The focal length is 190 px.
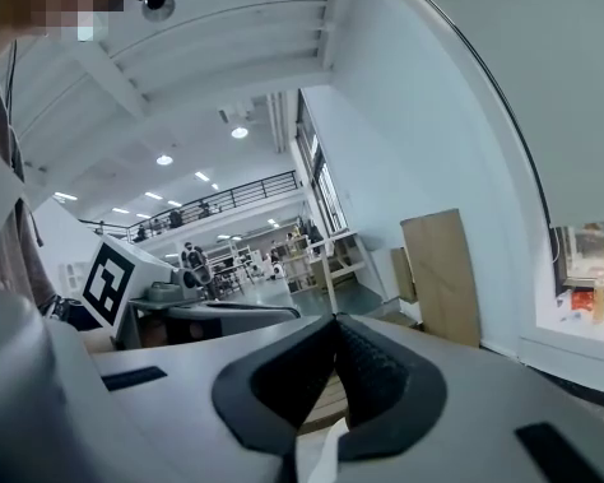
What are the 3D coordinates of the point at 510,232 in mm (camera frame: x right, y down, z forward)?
(861, -8, 527)

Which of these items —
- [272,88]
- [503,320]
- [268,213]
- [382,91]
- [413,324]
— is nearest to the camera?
[503,320]

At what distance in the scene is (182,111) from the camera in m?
1.590

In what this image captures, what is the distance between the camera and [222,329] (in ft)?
0.490

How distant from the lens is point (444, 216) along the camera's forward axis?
0.919 metres

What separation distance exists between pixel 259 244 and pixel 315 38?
3.423 meters

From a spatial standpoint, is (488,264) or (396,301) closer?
(488,264)

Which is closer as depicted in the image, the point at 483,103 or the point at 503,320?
the point at 483,103

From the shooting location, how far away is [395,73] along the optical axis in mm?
849

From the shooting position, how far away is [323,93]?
2.142 meters

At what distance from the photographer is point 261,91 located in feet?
5.302

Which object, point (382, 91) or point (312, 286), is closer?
point (382, 91)

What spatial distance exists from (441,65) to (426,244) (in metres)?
1.087

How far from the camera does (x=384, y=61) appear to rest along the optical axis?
2.914 feet

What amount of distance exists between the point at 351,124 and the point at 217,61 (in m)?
1.470

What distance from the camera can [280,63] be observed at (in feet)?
4.918

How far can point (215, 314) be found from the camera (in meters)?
0.154

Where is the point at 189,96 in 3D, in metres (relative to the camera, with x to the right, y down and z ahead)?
(-1.181, -1.367, 1.507)

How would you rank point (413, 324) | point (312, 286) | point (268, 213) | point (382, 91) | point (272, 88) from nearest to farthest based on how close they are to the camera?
point (382, 91) → point (413, 324) → point (272, 88) → point (312, 286) → point (268, 213)

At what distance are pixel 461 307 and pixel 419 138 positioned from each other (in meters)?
1.090

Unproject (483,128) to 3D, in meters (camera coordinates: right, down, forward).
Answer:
(0.734, -0.457, 0.491)

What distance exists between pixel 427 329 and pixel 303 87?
2659 millimetres

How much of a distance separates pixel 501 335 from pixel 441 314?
480 mm
